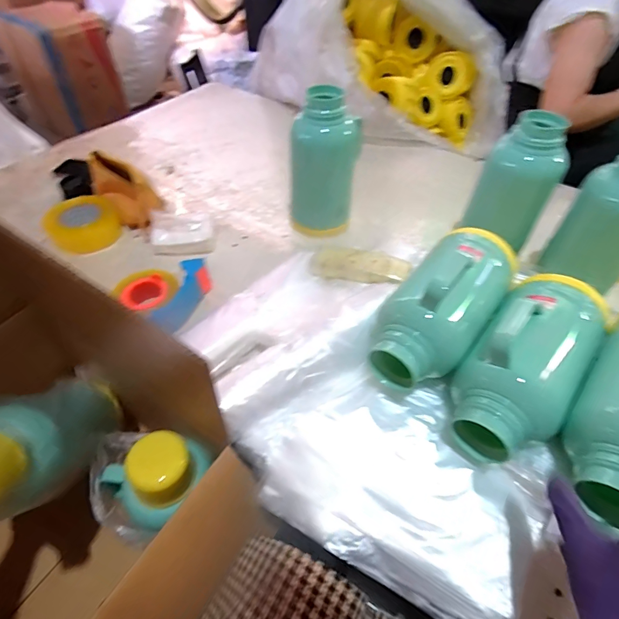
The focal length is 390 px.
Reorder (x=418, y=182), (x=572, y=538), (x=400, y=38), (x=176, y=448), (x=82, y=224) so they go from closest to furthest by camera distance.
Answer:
(x=572, y=538)
(x=176, y=448)
(x=82, y=224)
(x=418, y=182)
(x=400, y=38)

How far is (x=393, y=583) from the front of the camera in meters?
0.429

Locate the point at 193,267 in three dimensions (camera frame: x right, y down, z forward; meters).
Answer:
(-0.204, -0.073, 0.677)

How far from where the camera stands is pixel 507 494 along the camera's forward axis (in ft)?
1.569

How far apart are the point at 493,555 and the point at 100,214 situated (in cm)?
90.1

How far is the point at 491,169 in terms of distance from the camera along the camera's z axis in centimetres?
68.1

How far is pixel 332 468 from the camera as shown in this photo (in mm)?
482

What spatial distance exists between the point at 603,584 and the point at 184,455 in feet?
1.481

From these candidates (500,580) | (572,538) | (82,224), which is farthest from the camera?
(82,224)

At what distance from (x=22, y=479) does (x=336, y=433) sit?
15.40 inches

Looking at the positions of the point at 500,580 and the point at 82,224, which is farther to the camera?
the point at 82,224

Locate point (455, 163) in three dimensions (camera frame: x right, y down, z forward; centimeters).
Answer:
(39.1, -39.1, 103.5)

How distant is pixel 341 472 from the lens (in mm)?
479

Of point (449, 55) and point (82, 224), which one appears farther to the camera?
point (449, 55)

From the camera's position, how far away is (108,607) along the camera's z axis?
1.281 ft

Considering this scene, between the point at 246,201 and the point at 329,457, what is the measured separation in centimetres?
65.4

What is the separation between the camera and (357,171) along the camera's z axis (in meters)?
0.895

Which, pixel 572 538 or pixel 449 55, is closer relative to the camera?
pixel 572 538

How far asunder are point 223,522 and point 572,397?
44.2 cm

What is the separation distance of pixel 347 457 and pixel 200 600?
23.3 cm

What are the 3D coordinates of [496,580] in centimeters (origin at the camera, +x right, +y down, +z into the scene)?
(20.7, 30.1, 42.7)

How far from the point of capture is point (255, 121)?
1210 millimetres

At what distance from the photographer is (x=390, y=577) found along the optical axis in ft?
1.404
